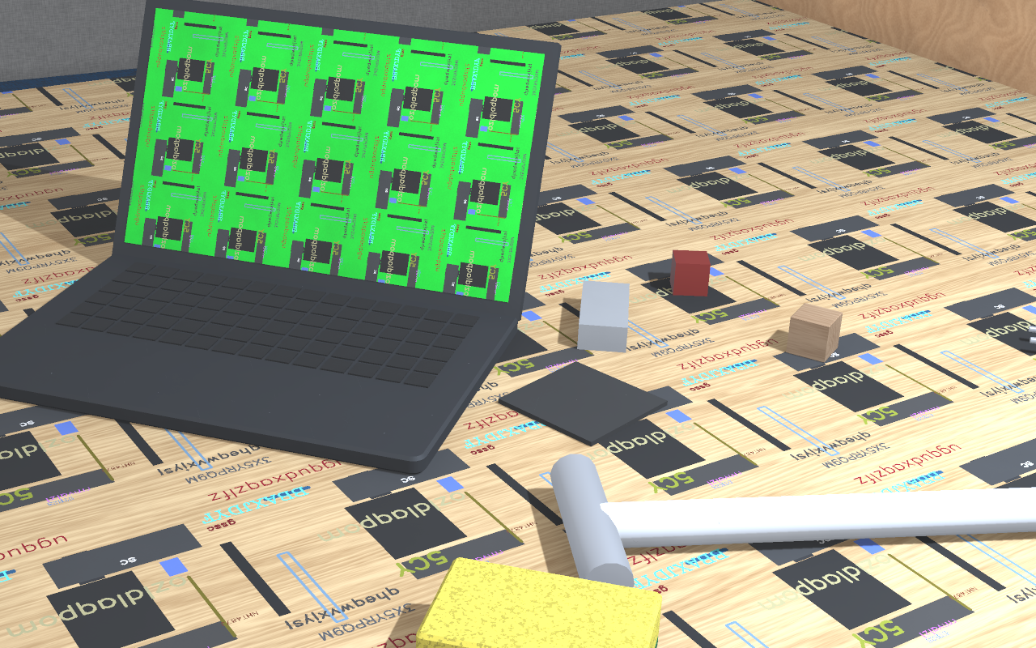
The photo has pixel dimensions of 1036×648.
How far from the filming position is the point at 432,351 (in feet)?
3.390

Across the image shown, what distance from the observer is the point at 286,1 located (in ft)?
13.396

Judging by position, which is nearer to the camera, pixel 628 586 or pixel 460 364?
pixel 628 586

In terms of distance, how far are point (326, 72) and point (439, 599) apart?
1.613 ft

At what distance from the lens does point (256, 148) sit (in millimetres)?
1132

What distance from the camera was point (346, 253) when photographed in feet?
3.667

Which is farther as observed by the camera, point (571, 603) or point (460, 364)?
point (460, 364)

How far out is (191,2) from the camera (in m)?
1.143

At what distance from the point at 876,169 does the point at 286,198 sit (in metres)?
0.588

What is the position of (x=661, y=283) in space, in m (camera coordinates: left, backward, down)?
(-0.109, -1.184, -0.031)

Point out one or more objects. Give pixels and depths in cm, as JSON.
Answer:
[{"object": "hammer", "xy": [765, 518], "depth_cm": 85.1}, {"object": "tile", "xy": [583, 402], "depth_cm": 99.8}]

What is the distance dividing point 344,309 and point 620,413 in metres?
0.221

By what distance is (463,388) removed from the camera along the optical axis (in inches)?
39.01

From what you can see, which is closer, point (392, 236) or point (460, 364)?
point (460, 364)

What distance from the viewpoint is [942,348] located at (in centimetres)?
110.1

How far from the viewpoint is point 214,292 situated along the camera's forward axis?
3.622 feet

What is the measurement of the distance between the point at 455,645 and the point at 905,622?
24.2 centimetres

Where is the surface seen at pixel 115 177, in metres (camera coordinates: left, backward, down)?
(0.344, -1.336, -0.125)
